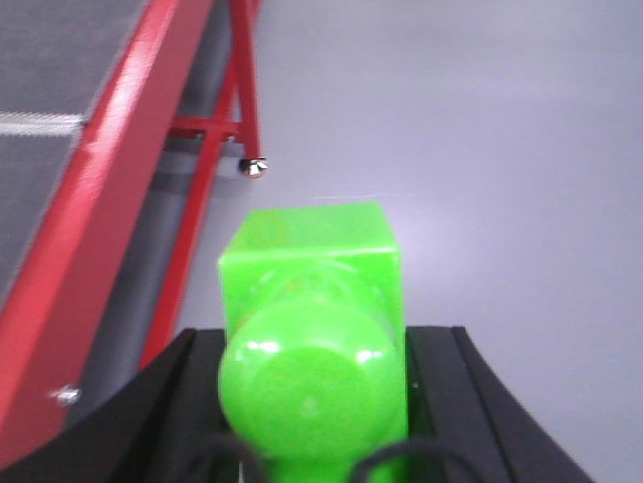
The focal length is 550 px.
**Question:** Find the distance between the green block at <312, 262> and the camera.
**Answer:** approximately 10.8 centimeters

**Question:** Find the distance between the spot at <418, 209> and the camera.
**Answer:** approximately 144.6 centimeters

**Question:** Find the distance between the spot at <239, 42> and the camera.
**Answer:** approximately 113.5 centimeters

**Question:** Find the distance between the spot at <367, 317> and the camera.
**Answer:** approximately 9.7 centimeters

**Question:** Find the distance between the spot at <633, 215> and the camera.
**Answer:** approximately 146.3 centimeters

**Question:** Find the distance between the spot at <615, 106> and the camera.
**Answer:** approximately 168.4 centimeters

